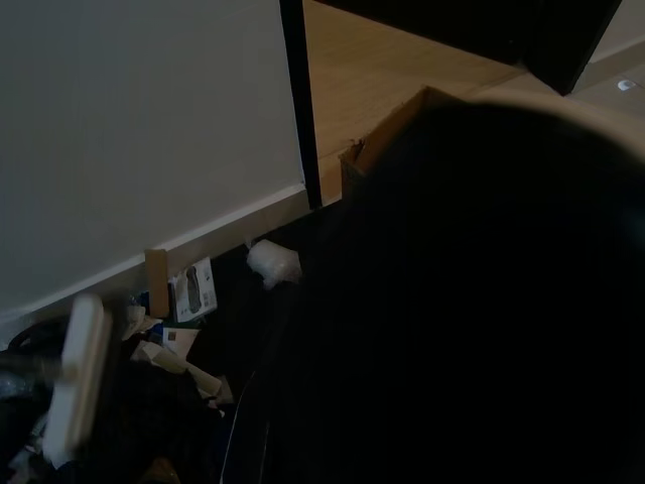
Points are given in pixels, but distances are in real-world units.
Measure how far the spot at pixel <23, 454> and the spot at pixel <574, 85> are from each other. -> 1.597 meters
Measure how far the spot at pixel <162, 127> and the spot at pixel <502, 59> are from each other. -> 1.211 meters
Measure how far the spot at pixel <167, 310> and the spot at pixel <298, 99> are from each other. -> 0.463 meters
